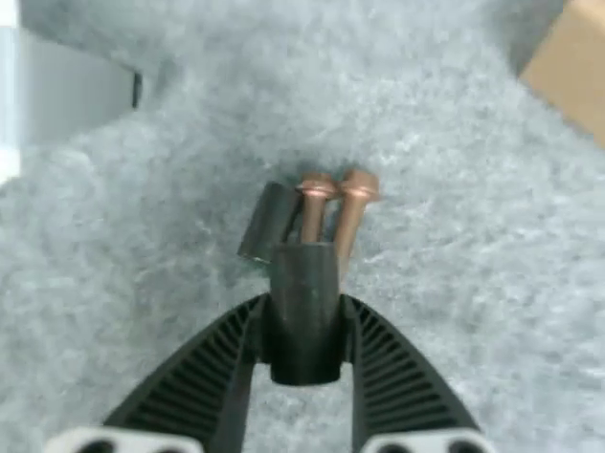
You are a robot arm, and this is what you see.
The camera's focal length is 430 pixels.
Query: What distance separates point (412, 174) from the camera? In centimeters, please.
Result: That's 19 cm.
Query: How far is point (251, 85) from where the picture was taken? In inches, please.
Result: I'd estimate 8 in.
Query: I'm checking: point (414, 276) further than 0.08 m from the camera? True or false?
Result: True
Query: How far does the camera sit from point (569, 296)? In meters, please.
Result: Around 0.17 m.
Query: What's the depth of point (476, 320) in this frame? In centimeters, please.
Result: It's about 17 cm away.
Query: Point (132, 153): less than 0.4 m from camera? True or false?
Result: True
